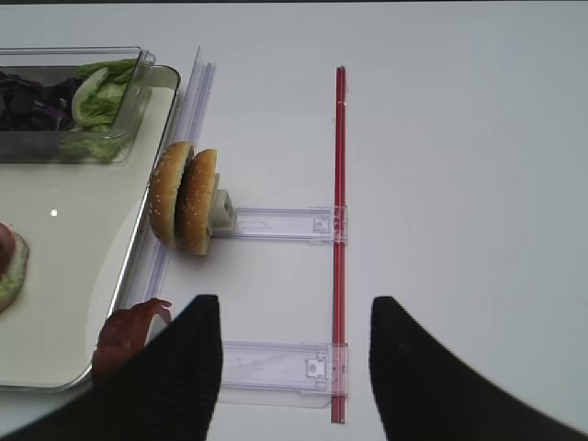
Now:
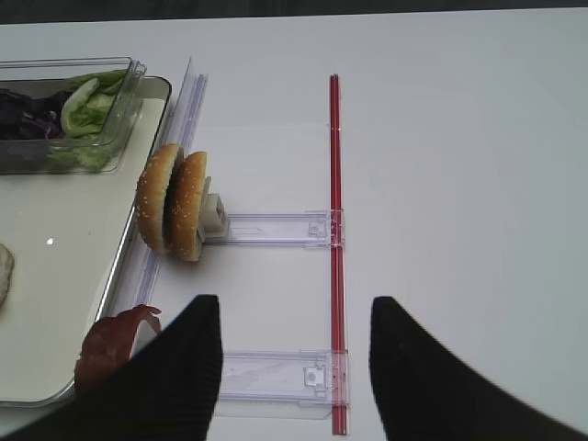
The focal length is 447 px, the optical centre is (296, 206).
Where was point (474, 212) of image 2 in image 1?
[474, 212]
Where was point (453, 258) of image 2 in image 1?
[451, 257]
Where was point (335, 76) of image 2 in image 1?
[342, 68]
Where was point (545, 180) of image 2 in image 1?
[544, 181]
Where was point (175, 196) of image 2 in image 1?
[185, 194]
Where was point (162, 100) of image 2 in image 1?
[170, 90]
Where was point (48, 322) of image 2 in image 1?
[63, 310]
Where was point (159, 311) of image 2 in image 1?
[170, 304]
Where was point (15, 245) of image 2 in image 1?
[29, 234]
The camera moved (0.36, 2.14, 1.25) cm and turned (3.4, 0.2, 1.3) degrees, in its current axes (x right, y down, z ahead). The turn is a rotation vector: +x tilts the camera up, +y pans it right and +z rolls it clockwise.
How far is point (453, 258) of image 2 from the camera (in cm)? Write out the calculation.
Match in image 1: (451, 257)
Lens distortion: small
Without the rotation = (451, 257) rotated by (-3.4, -0.2, -1.3) degrees = (452, 280)
Disparity in y = 280 - 258 = 22 px
Pixels from centre = 280 - 206 = 74 px
Depth = (focal length · move down - pixels from centre · move ahead) / disparity = (447 · 2.14 - 74 · 1.25) / 22 = (956.58 - 92.5) / 22 = 864.08 / 22 = 39.3 cm
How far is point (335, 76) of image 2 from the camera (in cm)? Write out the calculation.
Match in image 1: (342, 68)
Lens distortion: small
Without the rotation = (342, 68) rotated by (-3.4, -0.2, -1.3) degrees = (337, 96)
Disparity in y = 96 - 76 = 20 px
Pixels from centre = 96 - 206 = -110 px
Depth = (focal length · move down - pixels from centre · move ahead) / disparity = (447 · 2.14 - (-110) · 1.25) / 20 = (956.58 - (-137.5)) / 20 = 1094.08 / 20 = 54.7 cm
